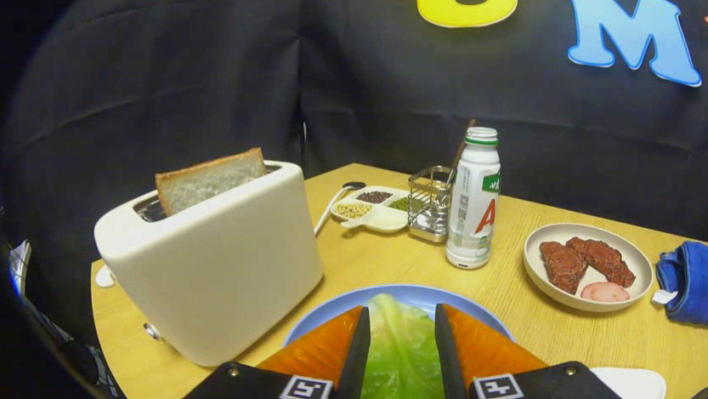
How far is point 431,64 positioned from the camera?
23.99 inches

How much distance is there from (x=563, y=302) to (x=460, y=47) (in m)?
0.664

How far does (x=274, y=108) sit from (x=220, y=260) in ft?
2.661

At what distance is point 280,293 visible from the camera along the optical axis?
0.256 metres

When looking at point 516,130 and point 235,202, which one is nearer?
point 235,202

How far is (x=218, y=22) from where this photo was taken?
1.965 feet

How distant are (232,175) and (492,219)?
297 millimetres

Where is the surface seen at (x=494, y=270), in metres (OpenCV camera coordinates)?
(0.188, 0.115, 0.329)

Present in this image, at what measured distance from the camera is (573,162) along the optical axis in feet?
1.546

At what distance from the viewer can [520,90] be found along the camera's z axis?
1.626 feet

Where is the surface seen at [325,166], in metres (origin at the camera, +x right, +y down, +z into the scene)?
(-0.102, -0.134, 0.967)

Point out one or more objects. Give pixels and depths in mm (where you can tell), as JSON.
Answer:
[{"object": "wooden worktop", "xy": [376, 266], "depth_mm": 362}, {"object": "blue plate", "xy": [325, 313], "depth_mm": 255}, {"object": "small wire holder", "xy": [431, 202]}, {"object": "white bottle", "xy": [473, 198], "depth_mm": 299}, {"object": "white plate", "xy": [636, 387]}, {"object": "spoon", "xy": [335, 197], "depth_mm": 546}]

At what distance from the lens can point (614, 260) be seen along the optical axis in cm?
24.5

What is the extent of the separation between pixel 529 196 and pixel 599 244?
301 mm

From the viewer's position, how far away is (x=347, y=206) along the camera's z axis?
0.511 meters

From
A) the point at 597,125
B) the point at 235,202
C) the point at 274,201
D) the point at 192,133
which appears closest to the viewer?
the point at 235,202

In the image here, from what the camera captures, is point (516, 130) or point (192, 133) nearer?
point (516, 130)

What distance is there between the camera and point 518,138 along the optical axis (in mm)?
541
